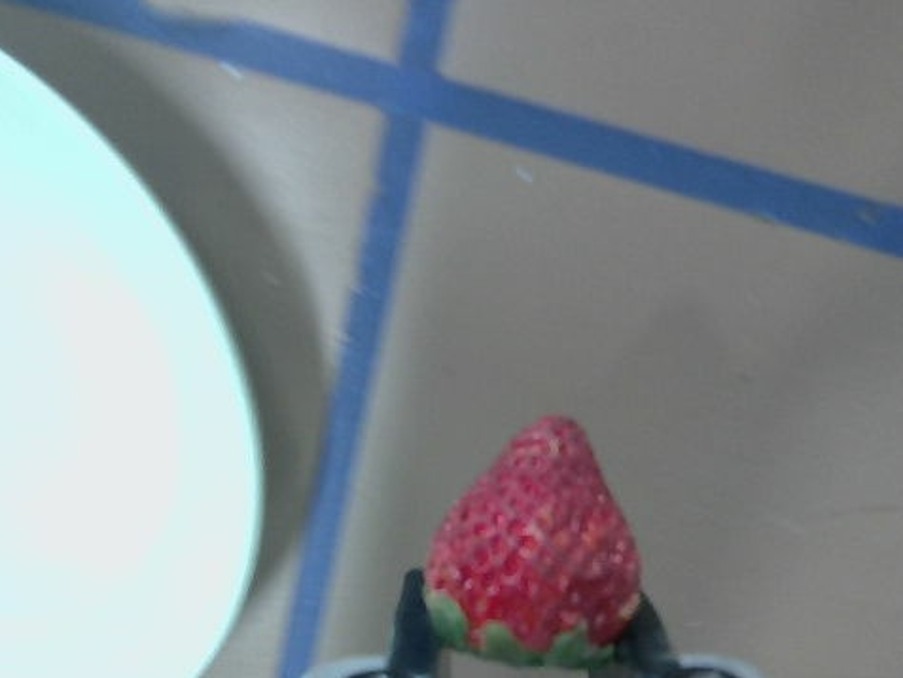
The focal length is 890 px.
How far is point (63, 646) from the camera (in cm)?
23.3
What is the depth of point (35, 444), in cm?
21.4
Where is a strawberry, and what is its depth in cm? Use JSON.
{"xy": [531, 570], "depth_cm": 12.4}
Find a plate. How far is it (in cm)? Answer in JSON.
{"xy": [48, 438], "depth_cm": 21.3}
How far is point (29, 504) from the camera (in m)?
0.22
